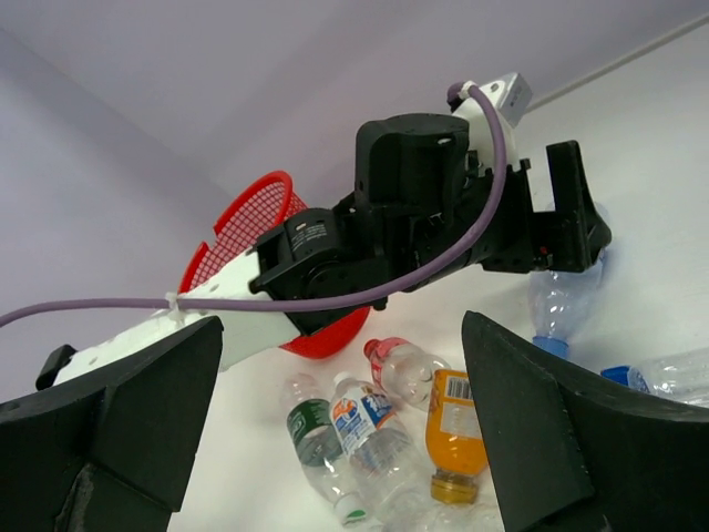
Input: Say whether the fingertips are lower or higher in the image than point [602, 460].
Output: higher
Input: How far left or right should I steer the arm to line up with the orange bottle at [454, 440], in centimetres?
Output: right by 9.3
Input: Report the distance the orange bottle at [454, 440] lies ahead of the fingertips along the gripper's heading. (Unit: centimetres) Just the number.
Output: 5.1
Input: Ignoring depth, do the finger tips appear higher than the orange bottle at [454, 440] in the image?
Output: yes
